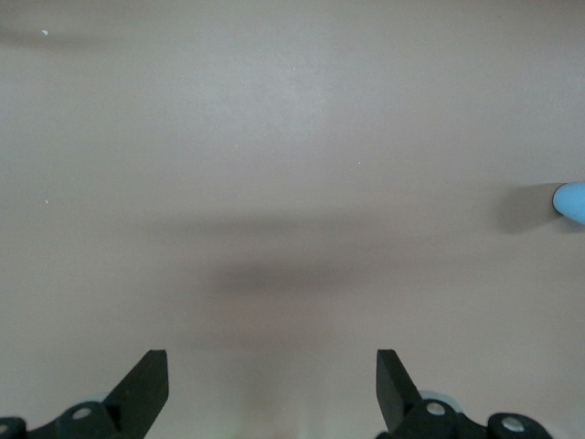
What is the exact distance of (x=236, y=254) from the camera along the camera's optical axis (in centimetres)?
59.7

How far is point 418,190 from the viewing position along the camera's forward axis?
0.587 metres

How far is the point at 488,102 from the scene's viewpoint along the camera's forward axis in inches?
21.94

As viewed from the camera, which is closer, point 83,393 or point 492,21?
point 492,21

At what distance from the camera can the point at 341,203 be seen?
0.586 m

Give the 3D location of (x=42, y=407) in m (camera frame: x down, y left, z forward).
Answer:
(0.338, 0.464, 0.646)

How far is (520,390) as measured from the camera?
697mm

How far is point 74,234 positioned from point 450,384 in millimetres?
732

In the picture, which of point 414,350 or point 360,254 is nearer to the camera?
point 360,254

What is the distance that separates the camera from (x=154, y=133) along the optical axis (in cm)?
54.3

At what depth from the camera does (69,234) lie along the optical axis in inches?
22.53

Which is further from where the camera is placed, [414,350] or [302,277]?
[414,350]

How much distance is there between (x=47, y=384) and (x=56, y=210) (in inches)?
12.87

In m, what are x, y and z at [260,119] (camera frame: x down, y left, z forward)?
(-0.160, 0.053, 0.545)

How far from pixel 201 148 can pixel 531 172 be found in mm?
546

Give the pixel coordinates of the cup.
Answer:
[572, 200]

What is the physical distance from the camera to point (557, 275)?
2.099ft

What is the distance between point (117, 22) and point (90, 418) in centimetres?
56.0
